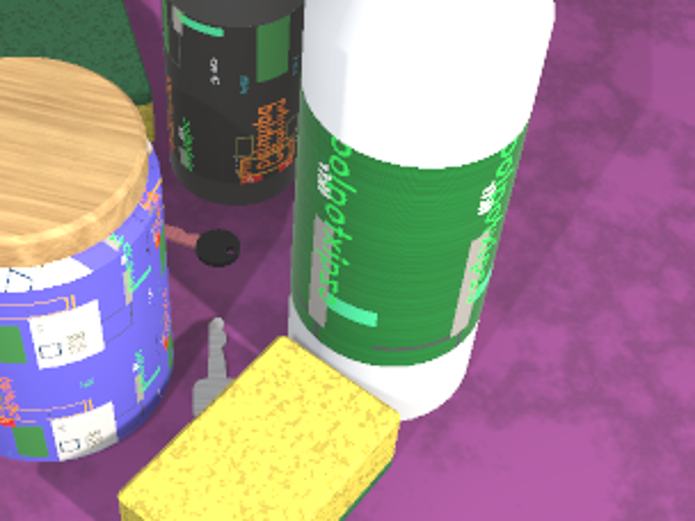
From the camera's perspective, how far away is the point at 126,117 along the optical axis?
0.415 meters

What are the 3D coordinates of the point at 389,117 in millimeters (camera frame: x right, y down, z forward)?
(13, -42, 370)

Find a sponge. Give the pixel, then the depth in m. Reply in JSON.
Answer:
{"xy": [259, 481], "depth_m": 0.441}

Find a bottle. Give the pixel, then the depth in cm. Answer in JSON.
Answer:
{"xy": [234, 10], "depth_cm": 47.9}

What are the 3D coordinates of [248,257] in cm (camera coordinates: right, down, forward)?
(-4.3, -0.1, 54.9)

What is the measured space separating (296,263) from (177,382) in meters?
0.080

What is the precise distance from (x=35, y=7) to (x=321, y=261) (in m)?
0.234

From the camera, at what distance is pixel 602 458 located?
19.59 inches

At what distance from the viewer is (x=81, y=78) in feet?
1.395

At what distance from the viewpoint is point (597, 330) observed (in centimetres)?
53.7

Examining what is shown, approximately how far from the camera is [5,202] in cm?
39.0

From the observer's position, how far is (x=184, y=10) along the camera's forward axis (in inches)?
19.18

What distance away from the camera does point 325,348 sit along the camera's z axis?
1.560 ft

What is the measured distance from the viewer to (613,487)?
489 millimetres
